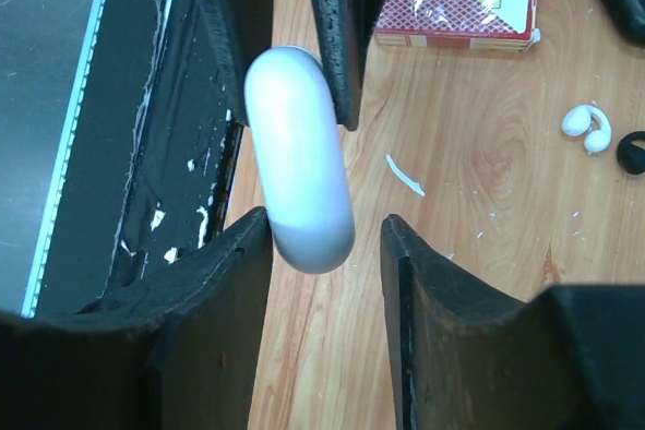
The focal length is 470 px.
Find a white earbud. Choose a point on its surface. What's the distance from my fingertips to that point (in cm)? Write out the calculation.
Where the fingertips would meet: at (324, 222), depth ≈ 14.9 cm
White earbud: at (584, 114), depth ≈ 25.6 cm
Ahead = object depth - fingertip depth = 25.6 - 14.9 = 10.7 cm
Right of the fingertips ≈ 13.8 cm
Down from the fingertips ≈ -4.6 cm
Distance = sqrt(ahead^2 + right^2 + down^2) = sqrt(10.7^2 + 13.8^2 + (-4.6)^2) = 18.1 cm
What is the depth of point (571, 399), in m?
0.03
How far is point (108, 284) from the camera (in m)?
0.32
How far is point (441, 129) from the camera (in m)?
0.28
